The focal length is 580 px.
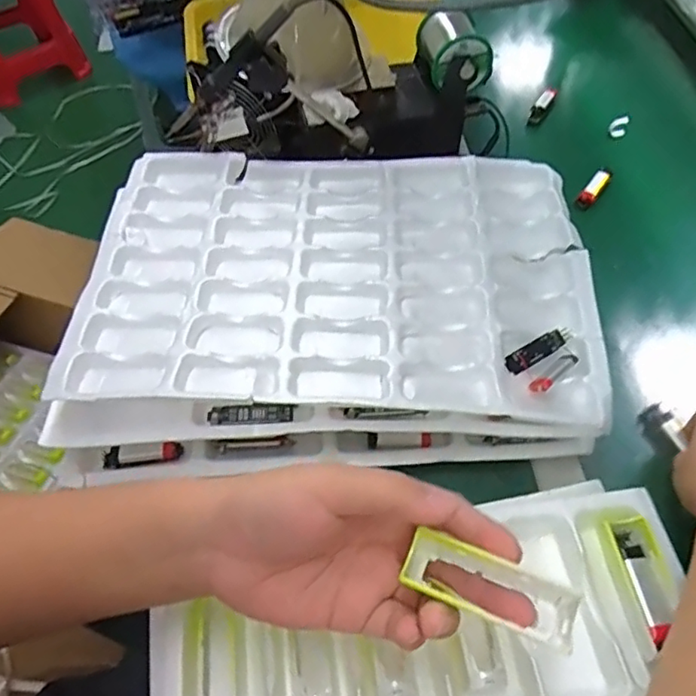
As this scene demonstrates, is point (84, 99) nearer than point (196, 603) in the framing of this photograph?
No

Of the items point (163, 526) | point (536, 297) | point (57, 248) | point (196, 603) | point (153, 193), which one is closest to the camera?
point (163, 526)

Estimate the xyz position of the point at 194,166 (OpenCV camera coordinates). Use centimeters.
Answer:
(-16.8, -19.9, 64.3)

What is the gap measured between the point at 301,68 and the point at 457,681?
1.992ft

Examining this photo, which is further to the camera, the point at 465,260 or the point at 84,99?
the point at 84,99

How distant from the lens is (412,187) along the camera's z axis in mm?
619

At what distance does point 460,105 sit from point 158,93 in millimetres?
1618

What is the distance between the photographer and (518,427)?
47.8cm

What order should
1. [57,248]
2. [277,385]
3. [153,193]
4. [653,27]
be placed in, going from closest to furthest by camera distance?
[277,385], [153,193], [653,27], [57,248]

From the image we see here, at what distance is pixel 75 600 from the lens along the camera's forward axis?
31.4cm

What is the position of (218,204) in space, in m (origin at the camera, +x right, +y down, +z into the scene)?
(-0.134, -0.148, 0.603)

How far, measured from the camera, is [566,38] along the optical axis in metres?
1.107

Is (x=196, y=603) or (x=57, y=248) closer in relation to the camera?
(x=196, y=603)

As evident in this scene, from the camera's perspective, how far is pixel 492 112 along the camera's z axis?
0.711m

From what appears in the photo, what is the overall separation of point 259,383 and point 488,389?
7.32 inches

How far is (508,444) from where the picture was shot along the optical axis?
497mm

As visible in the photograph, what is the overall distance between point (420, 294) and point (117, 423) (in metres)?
0.282

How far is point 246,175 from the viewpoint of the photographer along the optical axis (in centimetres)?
64.3

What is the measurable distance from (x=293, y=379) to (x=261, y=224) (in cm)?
19.6

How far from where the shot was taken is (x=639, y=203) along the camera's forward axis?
69.6 cm

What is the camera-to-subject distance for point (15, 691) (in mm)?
702

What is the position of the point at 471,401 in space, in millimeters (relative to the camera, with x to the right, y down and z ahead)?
(100, 43, 471)

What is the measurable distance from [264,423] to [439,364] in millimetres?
153
